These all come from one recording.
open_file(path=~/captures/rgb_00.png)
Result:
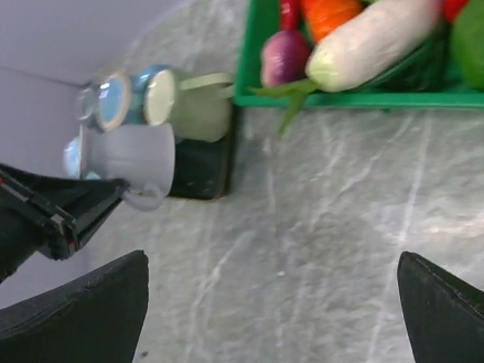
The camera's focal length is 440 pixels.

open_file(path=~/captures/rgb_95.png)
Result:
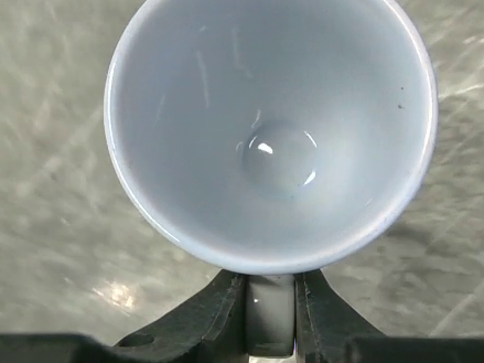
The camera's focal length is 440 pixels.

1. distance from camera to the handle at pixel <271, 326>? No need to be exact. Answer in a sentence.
Relative to the camera, the handle at pixel <271, 326> sits at a depth of 5 inches.
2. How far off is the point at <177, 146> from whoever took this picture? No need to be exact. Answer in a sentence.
Looking through the camera, the point at <177, 146> is about 5 inches away.
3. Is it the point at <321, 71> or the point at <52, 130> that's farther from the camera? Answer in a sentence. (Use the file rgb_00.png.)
Given the point at <321, 71> and the point at <52, 130>, the farther one from the lens is the point at <52, 130>.
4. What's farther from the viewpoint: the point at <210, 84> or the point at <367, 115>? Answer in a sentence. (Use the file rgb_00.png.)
Of the two, the point at <210, 84> and the point at <367, 115>, the farther is the point at <210, 84>.
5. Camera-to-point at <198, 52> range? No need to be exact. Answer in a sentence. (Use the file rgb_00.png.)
In camera coordinates, the point at <198, 52> has a depth of 27 inches.
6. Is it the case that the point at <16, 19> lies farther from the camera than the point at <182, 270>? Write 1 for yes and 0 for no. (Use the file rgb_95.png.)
1
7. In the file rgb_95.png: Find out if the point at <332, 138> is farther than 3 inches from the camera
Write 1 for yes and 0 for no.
1
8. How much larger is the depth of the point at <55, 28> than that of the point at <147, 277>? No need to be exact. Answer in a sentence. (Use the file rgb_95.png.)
The extra depth of the point at <55, 28> over the point at <147, 277> is 3 inches.
